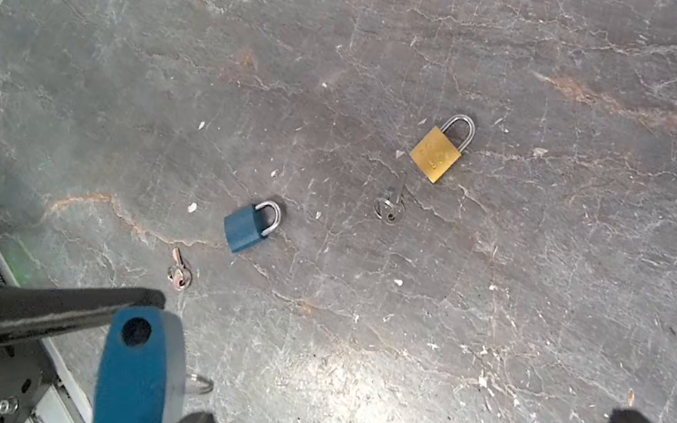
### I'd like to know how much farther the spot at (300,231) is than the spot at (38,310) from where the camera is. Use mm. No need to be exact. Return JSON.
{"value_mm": 220}

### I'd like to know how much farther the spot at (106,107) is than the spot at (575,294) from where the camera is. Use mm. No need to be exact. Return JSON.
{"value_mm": 195}

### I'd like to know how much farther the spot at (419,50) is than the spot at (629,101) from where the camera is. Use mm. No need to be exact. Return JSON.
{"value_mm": 66}

